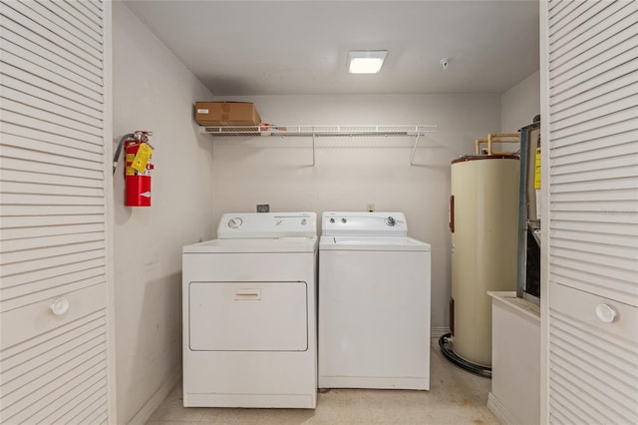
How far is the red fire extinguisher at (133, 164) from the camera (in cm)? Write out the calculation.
Edge pixels: (135, 131), (135, 207)
Physical span ~ 39.8 cm
Apparent span = 207 - 131 = 76 px
Focal length ~ 290 px
Depth = focal length * physical span / apparent span = 290 * 39.8 / 76 = 151.9 cm
